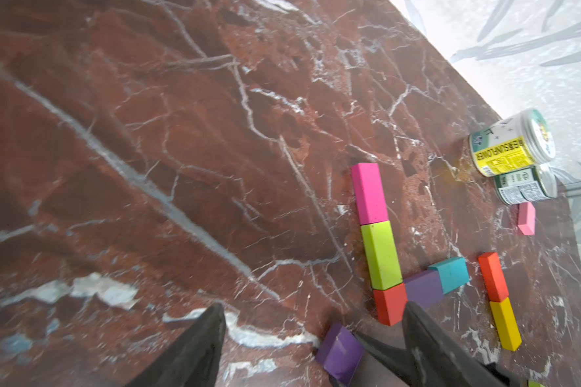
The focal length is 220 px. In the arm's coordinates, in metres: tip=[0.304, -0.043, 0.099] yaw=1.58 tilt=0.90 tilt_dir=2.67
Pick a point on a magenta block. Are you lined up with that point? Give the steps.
Magenta block: pixel (369, 194)
Where the gripper would land, going straight down: (255, 292)
Error right in the picture ≈ 0.107 m
Error up in the picture ≈ 0.083 m
Picture right, in the arm's axes = (cos(yaw), sin(yaw)) = (cos(1.58), sin(1.58)) = (-0.009, 1.000)
Picture up, in the arm's axes = (-sin(yaw), cos(yaw)) = (-1.000, -0.009)
Move = error right × picture right + error up × picture up = 0.107 × (-0.009, 1.000) + 0.083 × (-1.000, -0.009) = (-0.084, 0.106) m
New position = tip + move = (0.304, -0.043) + (-0.084, 0.106) = (0.220, 0.063) m
Distance to move = √((-0.084)² + 0.106²) = 0.135 m
Lined up (within 0.02 m)? 0.135 ≥ 0.02, so no
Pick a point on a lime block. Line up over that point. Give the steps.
Lime block: pixel (381, 254)
Where the gripper would land, going straight down: (255, 292)
Error right in the picture ≈ 0.119 m
Error up in the picture ≈ 0.027 m
Picture right, in the arm's axes = (cos(yaw), sin(yaw)) = (cos(1.58), sin(1.58)) = (-0.009, 1.000)
Picture up, in the arm's axes = (-sin(yaw), cos(yaw)) = (-1.000, -0.009)
Move = error right × picture right + error up × picture up = 0.119 × (-0.009, 1.000) + 0.027 × (-1.000, -0.009) = (-0.028, 0.119) m
New position = tip + move = (0.304, -0.043) + (-0.028, 0.119) = (0.276, 0.076) m
Distance to move = √((-0.028)² + 0.119²) = 0.122 m
Lined up to begin with (within 0.02 m)? 0.122 ≥ 0.02, so no
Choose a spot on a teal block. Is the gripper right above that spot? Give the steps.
Teal block: pixel (451, 274)
Where the gripper would land, going straight down: (255, 292)
Error right in the picture ≈ 0.235 m
Error up in the picture ≈ 0.006 m
Picture right, in the arm's axes = (cos(yaw), sin(yaw)) = (cos(1.58), sin(1.58)) = (-0.009, 1.000)
Picture up, in the arm's axes = (-sin(yaw), cos(yaw)) = (-1.000, -0.009)
Move = error right × picture right + error up × picture up = 0.235 × (-0.009, 1.000) + 0.006 × (-1.000, -0.009) = (-0.008, 0.235) m
New position = tip + move = (0.304, -0.043) + (-0.008, 0.235) = (0.296, 0.192) m
Distance to move = √((-0.008)² + 0.235²) = 0.235 m
Lined up (within 0.02 m)? 0.235 ≥ 0.02, so no
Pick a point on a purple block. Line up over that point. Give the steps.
Purple block: pixel (425, 288)
Where the gripper would land, going straight down: (255, 292)
Error right in the picture ≈ 0.181 m
Error up in the picture ≈ -0.006 m
Picture right, in the arm's axes = (cos(yaw), sin(yaw)) = (cos(1.58), sin(1.58)) = (-0.009, 1.000)
Picture up, in the arm's axes = (-sin(yaw), cos(yaw)) = (-1.000, -0.009)
Move = error right × picture right + error up × picture up = 0.181 × (-0.009, 1.000) + (-0.006) × (-1.000, -0.009) = (0.004, 0.181) m
New position = tip + move = (0.304, -0.043) + (0.004, 0.181) = (0.308, 0.138) m
Distance to move = √(0.004² + 0.181²) = 0.181 m
Lined up to begin with (within 0.02 m)? 0.181 ≥ 0.02, so no
